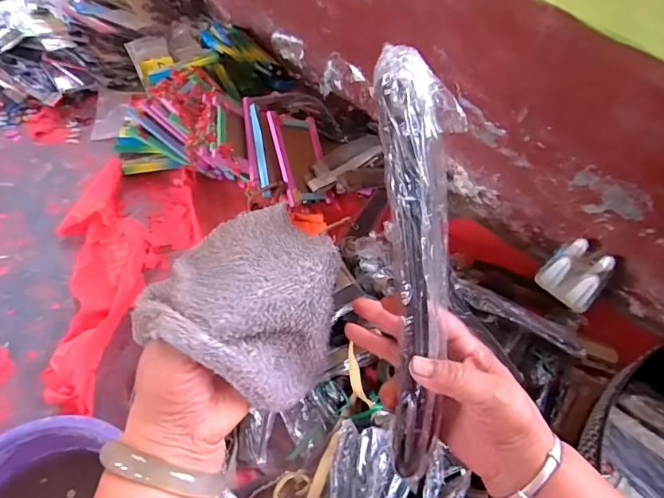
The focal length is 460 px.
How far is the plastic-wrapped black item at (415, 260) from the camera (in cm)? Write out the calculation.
Endpoints: (402, 45), (423, 473)
Real size ~ 26.3 cm
Size in pixels = sqrt((423 - 402)**2 + (473 - 45)**2) = 429 px
Depth = focal length * real size / size in pixels = 460 * 26.3 / 429 = 28.2 cm
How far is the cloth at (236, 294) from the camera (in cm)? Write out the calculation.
Endpoints: (144, 288), (317, 382)
Real size ~ 12.6 cm
Size in pixels = sqrt((317 - 144)**2 + (382 - 288)**2) = 197 px
Depth = focal length * real size / size in pixels = 460 * 12.6 / 197 = 29.4 cm
